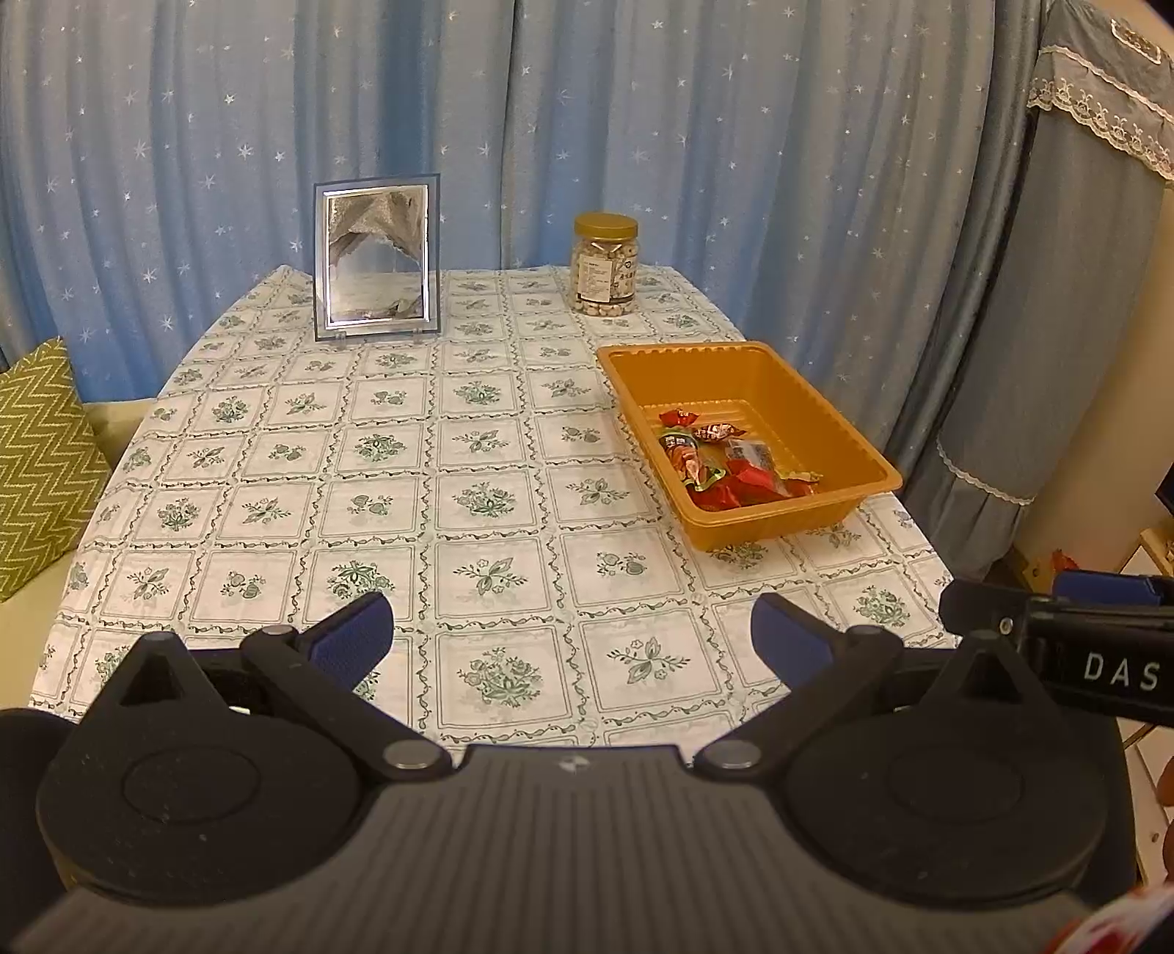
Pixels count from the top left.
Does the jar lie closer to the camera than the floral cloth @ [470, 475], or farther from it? farther
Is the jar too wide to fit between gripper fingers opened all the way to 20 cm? no
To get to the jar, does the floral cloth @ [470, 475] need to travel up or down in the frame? up
